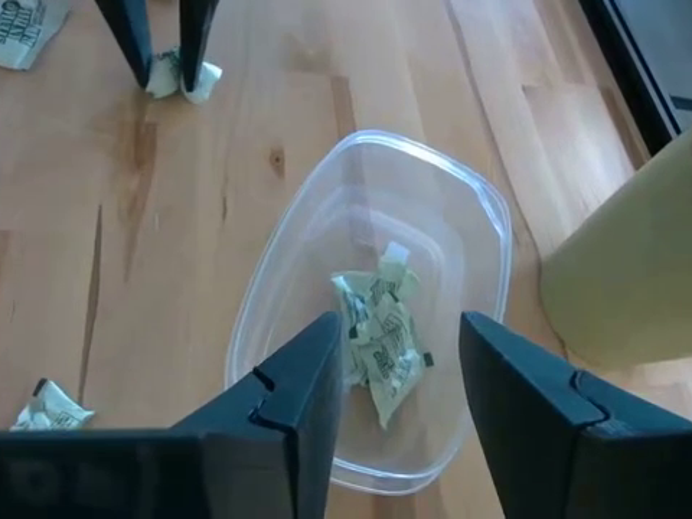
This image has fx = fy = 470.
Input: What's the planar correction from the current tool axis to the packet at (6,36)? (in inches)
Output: left: 7.7 / up: 3.0
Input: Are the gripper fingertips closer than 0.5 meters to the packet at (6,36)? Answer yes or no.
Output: yes
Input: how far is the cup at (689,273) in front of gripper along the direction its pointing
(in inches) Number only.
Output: 2.6
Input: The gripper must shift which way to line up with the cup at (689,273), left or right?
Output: right
